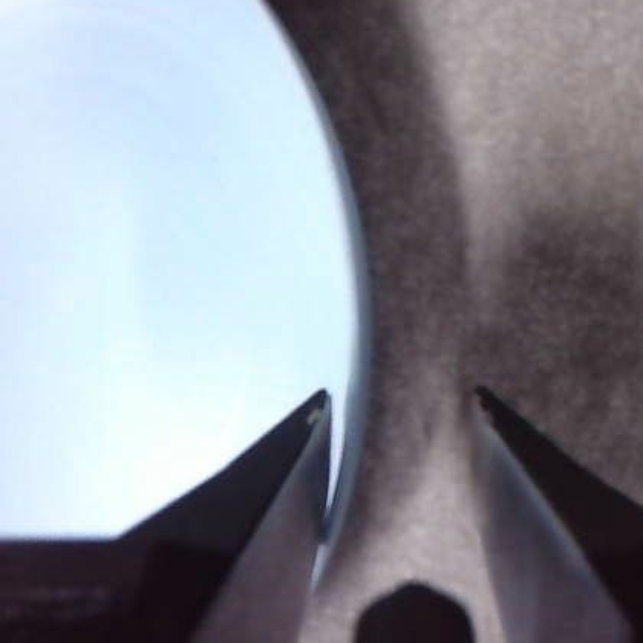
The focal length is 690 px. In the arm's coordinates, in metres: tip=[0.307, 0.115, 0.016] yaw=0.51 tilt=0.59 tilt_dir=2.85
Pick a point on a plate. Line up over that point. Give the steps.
Plate: at (101, 215)
Spot straight below the gripper: (430, 398)
Offset right in the picture ~ -0.088 m
Offset up in the picture ~ 0.042 m
Picture right, in the arm's axes = (cos(yaw), sin(yaw)) = (cos(0.51), sin(0.51)) = (0.873, 0.488)
Picture up, in the arm's axes = (-sin(yaw), cos(yaw)) = (-0.488, 0.873)
Move = offset right * picture right + offset up * picture up = -0.088 * (0.873, 0.488) + 0.042 * (-0.488, 0.873) = (-0.097, -0.006) m
Target = tip + move = (0.307, 0.115) + (-0.097, -0.006) = (0.210, 0.109) m
Length of the move = sqrt((-0.097)**2 + (-0.006)**2) = 0.097 m
Lined up to begin with (within 0.02 m)? 0.097 >= 0.02, so no
